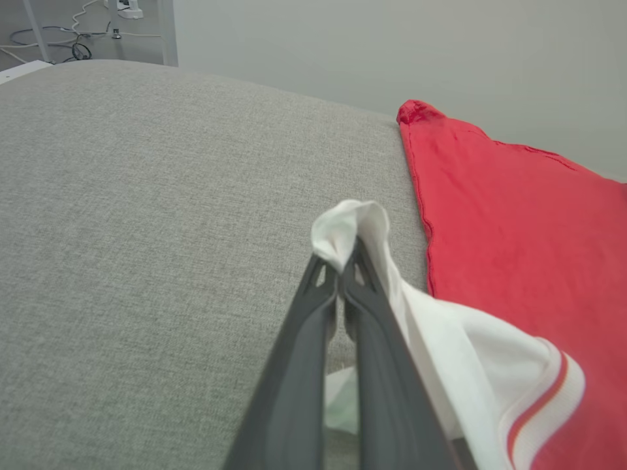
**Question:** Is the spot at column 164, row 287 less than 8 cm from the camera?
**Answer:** nope

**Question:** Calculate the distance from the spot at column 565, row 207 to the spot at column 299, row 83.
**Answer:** 47.6 cm

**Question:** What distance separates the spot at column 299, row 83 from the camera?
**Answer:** 58.1 cm

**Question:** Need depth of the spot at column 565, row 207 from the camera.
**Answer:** 27.1 cm

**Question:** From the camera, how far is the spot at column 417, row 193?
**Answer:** 23.5 cm

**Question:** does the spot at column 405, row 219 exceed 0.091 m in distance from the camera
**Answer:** yep

